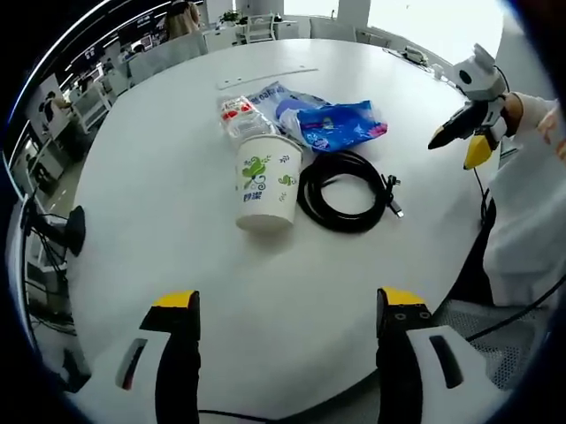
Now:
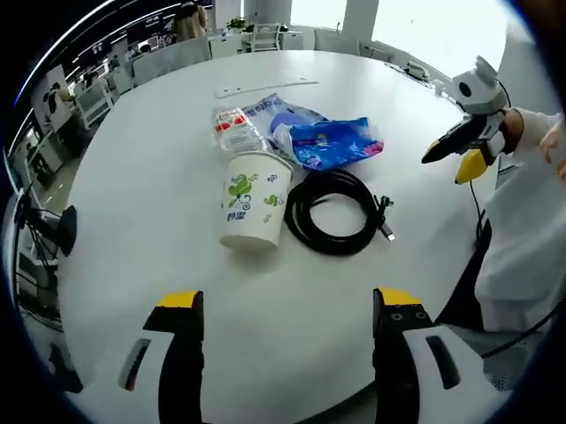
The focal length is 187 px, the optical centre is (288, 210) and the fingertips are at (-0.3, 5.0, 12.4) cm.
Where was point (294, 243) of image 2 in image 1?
[307, 221]
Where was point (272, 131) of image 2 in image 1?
[278, 117]
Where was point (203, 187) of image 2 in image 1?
[212, 176]
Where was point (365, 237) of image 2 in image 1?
[375, 214]
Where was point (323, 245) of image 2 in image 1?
[335, 223]
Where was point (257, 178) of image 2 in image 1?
[270, 160]
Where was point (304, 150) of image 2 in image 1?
[312, 133]
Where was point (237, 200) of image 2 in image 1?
[252, 181]
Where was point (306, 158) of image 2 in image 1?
[314, 140]
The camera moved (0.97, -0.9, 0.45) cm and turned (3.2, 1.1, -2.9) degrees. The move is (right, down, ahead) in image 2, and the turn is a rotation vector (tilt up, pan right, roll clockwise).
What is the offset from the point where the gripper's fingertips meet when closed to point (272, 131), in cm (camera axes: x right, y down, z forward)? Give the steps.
Same point in image 1: (278, 117)
Lens distortion: small
With the camera's turn undone = (278, 117) rotated by (-3.2, -1.1, 2.9) degrees = (279, 129)
Shift in x = 279 − 272 = 7 px, too small to triangulate
Estimated depth ≈ 27.8 cm
Right of the camera ≈ -2.5 cm
Down from the camera ≈ -12.5 cm
Offset = (right, down, depth) − fingertips = (-2.5, -12.5, 27.8) − (-0.3, 5.0, 12.4) = (-2.2, -17.5, 15.4) cm
If I closed now, would that point be between the fingertips? no
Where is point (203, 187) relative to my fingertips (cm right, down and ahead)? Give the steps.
Same point in image 1: (212, 176)
Lens distortion: small
With the camera's turn undone = (212, 176) rotated by (-3.2, -1.1, 2.9) degrees = (210, 183)
Shift in x = 210 − 203 = 7 px, too small to triangulate
Estimated depth ≈ 22.6 cm
Right of the camera ≈ -11.1 cm
Down from the camera ≈ -2.9 cm
Offset = (right, down, depth) − fingertips = (-11.1, -2.9, 22.6) − (-0.3, 5.0, 12.4) = (-10.8, -7.9, 10.2) cm
If I closed now, would that point be between the fingertips? no
